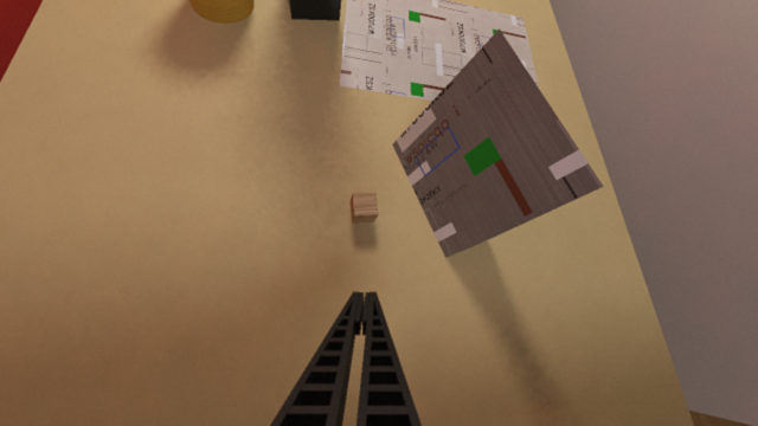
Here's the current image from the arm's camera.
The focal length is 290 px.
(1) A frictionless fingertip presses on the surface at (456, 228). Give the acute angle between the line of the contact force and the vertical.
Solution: 68 deg
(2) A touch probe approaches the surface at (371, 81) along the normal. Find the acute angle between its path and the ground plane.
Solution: 90 deg
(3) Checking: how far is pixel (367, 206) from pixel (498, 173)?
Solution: 0.124 m
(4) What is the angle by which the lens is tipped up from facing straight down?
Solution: 23 deg
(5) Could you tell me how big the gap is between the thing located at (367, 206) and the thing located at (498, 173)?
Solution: 0.052 m
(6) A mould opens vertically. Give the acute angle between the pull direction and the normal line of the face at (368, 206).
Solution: 0 deg
